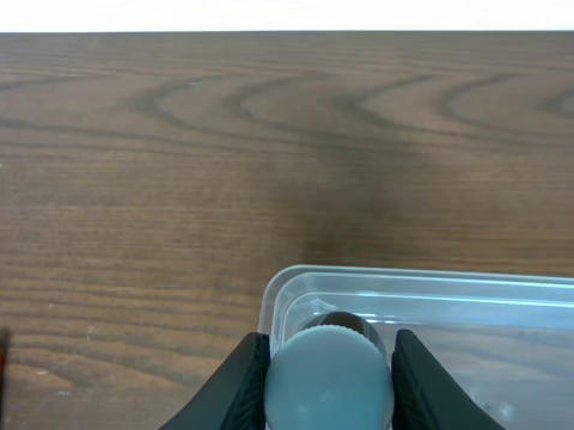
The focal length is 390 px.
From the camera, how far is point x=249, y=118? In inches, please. 14.8 inches or so.
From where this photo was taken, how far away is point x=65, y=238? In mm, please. Depth: 333 millimeters.
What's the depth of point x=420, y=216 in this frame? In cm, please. 32.0 centimeters, roughly.
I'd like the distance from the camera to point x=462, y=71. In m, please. Somewhere near 0.387 meters.
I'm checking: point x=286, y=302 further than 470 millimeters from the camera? no
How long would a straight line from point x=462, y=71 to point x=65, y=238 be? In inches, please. Roughly 15.9 inches.
